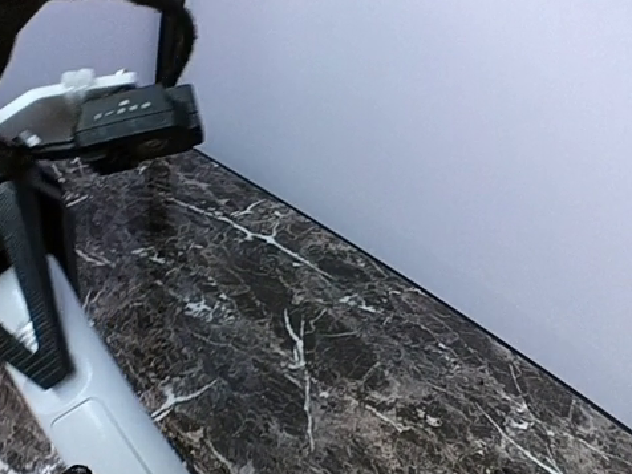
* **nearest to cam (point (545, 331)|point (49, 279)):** point (49, 279)
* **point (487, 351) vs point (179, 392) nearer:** point (179, 392)
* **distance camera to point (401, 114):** 553 mm
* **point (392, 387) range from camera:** 429 mm
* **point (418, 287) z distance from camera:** 607 mm
